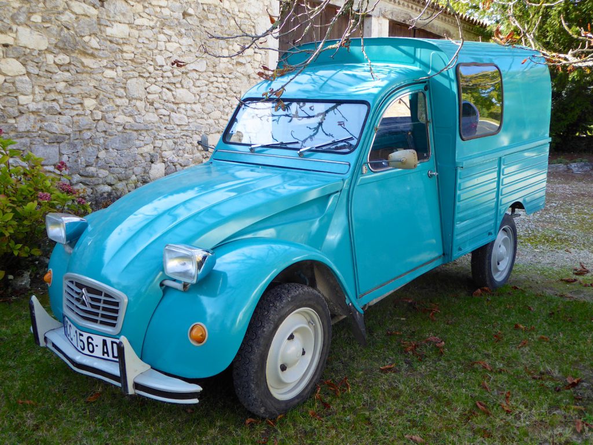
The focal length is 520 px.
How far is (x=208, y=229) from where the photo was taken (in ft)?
9.37

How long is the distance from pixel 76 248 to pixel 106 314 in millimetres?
589

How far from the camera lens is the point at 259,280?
105 inches

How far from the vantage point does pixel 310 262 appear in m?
3.12

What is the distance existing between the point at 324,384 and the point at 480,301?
2126 millimetres

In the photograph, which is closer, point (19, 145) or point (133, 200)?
point (133, 200)

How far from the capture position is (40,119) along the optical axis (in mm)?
6691

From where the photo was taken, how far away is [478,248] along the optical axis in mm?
4930

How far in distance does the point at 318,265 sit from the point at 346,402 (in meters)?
0.86

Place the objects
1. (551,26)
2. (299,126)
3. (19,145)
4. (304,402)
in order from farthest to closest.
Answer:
(551,26) > (19,145) > (299,126) > (304,402)

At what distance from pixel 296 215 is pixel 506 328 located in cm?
221

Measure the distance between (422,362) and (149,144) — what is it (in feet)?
19.2

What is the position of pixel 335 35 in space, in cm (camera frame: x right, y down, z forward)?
(81, -389, 1087)

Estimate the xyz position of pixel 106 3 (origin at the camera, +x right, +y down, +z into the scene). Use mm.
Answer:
(-2587, -2972, 7113)

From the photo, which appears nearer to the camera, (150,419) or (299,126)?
(150,419)

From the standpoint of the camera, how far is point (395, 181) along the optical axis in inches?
147

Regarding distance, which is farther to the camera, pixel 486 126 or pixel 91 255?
pixel 486 126

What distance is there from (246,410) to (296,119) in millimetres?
2049

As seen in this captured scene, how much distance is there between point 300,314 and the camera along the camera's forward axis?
302cm

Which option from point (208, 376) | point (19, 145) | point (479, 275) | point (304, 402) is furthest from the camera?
point (19, 145)

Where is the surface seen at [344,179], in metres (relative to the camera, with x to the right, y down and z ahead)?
(0.31, -0.27, 3.38)

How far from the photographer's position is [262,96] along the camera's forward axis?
4113 mm

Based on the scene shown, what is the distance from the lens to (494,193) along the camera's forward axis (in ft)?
15.5
